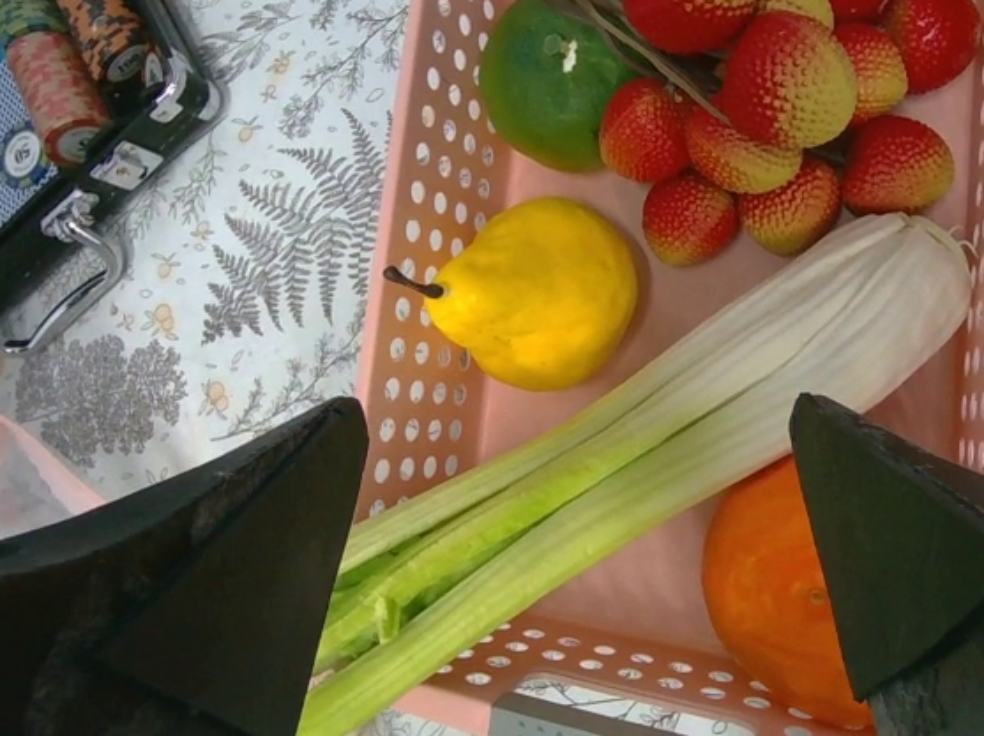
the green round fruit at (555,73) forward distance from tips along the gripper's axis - 7 inches
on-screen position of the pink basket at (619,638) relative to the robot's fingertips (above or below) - Below
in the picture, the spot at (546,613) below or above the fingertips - Below
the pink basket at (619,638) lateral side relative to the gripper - Right
